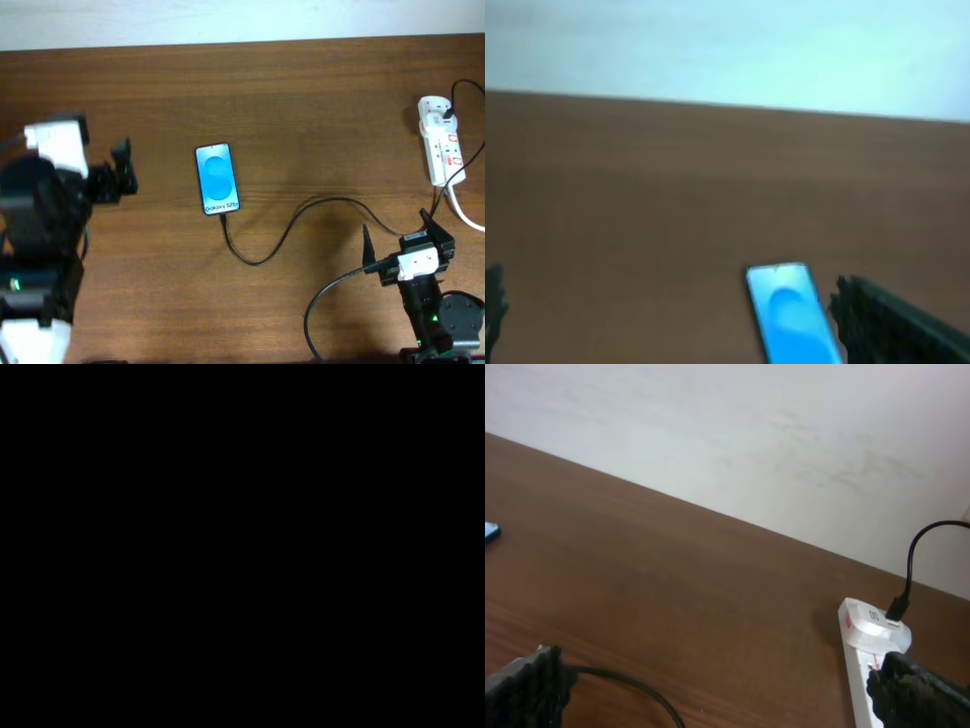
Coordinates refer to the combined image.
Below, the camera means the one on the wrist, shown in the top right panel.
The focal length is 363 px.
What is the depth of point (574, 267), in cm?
40.5
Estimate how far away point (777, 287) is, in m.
0.403
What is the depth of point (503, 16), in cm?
48.3
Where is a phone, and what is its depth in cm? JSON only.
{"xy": [792, 311], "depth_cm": 38.9}
